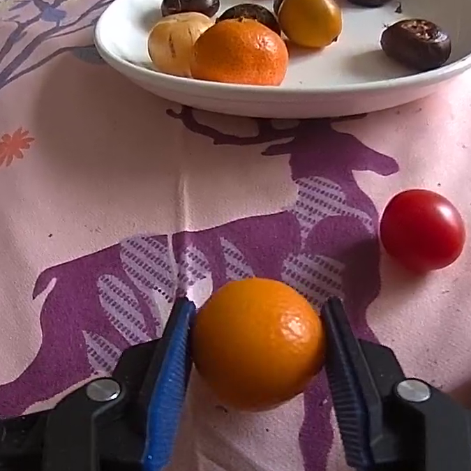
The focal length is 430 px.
> If you covered the half of the photo that does show the red tomato at 421,229, which half would stay visible, right or left?
Left
> Passing an item from the spot of the small orange at 258,341 to the spot of the red tomato at 421,229, which image direction does it move: right or left?
Right
